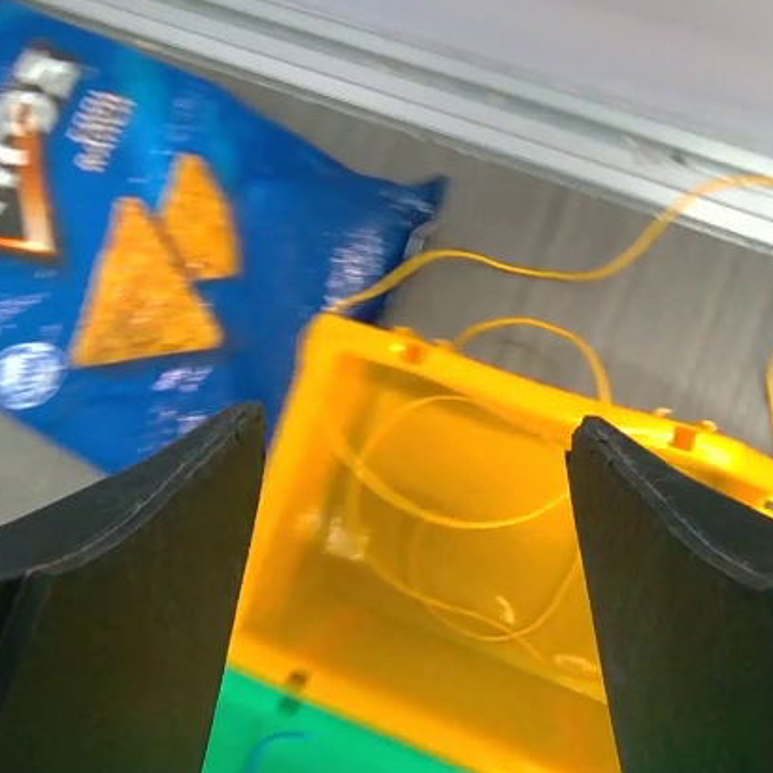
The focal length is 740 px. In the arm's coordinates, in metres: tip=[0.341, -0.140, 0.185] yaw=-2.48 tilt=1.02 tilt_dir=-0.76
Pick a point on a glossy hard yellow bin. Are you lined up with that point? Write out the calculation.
Glossy hard yellow bin: pixel (413, 598)
Going straight down, the gripper lands at: (509, 436)
Error right in the picture ~ -0.040 m
Error up in the picture ~ -0.066 m
Picture right, in the arm's axes = (cos(yaw), sin(yaw)) = (cos(-2.48), sin(-2.48)) = (-0.789, -0.614)
Picture up, in the arm's axes = (-sin(yaw), cos(yaw)) = (0.614, -0.789)
Move = error right * picture right + error up * picture up = -0.040 * (-0.789, -0.614) + (-0.066) * (0.614, -0.789) = (-0.009, 0.077) m
Target = tip + move = (0.341, -0.140) + (-0.009, 0.077) = (0.332, -0.063) m
Length of the move = sqrt((-0.009)**2 + 0.077**2) = 0.078 m
Lined up (within 0.02 m)? 0.078 >= 0.02, so no
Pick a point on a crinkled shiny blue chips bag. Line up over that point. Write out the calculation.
Crinkled shiny blue chips bag: pixel (53, 206)
Going straight down, the gripper lands at: (509, 436)
Error right in the picture ~ -0.198 m
Error up in the picture ~ 0.100 m
Picture right, in the arm's axes = (cos(yaw), sin(yaw)) = (cos(-2.48), sin(-2.48)) = (-0.789, -0.614)
Picture up, in the arm's axes = (-sin(yaw), cos(yaw)) = (0.614, -0.789)
Move = error right * picture right + error up * picture up = -0.198 * (-0.789, -0.614) + 0.100 * (0.614, -0.789) = (0.218, 0.043) m
Target = tip + move = (0.341, -0.140) + (0.218, 0.043) = (0.559, -0.097) m
Length of the move = sqrt(0.218**2 + 0.043**2) = 0.222 m
Lined up before the move (within 0.02 m)? 0.222 >= 0.02, so no
